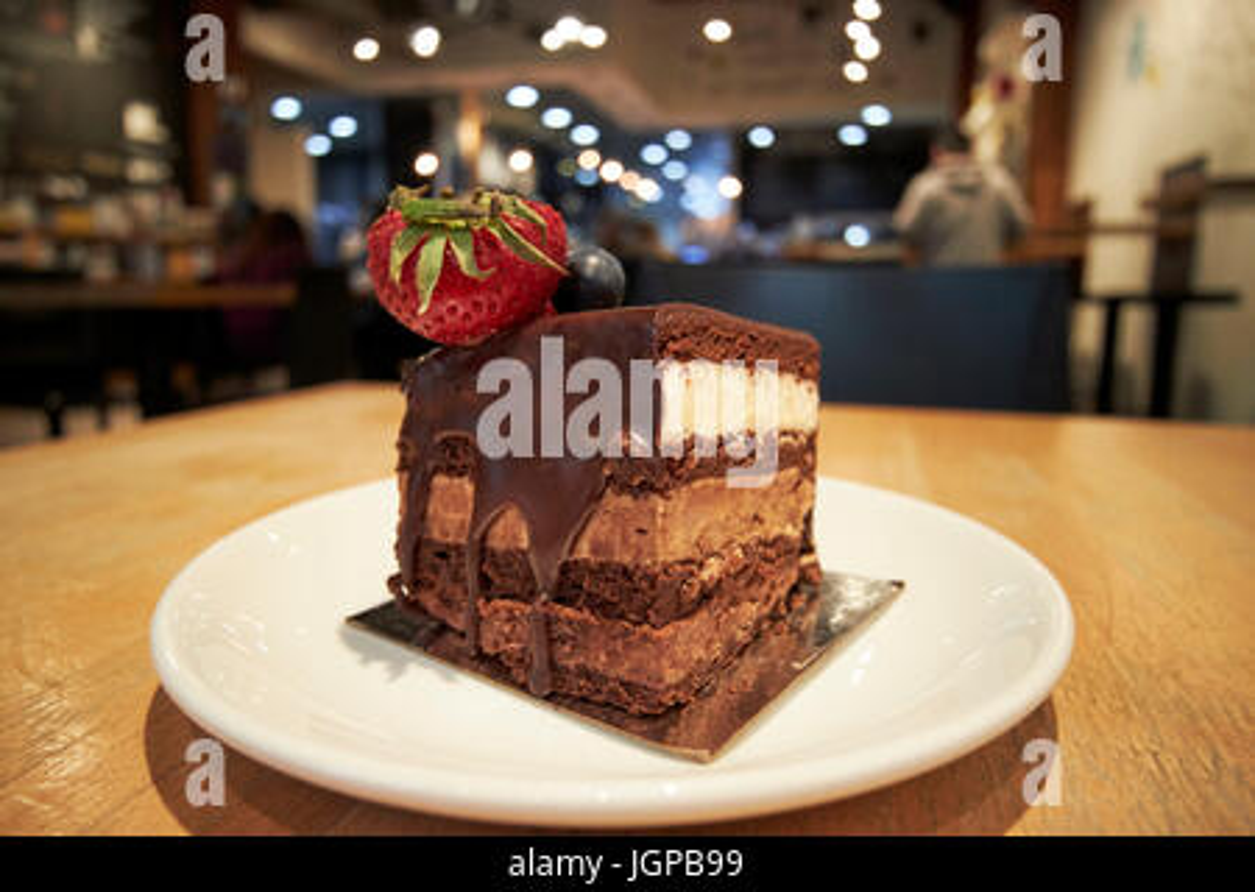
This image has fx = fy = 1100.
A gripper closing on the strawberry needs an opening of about 3.8 centimetres.
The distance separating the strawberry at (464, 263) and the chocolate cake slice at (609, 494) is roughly 5.1 centimetres.
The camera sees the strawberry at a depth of 20.4 centimetres.
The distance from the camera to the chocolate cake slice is 21.0 centimetres.
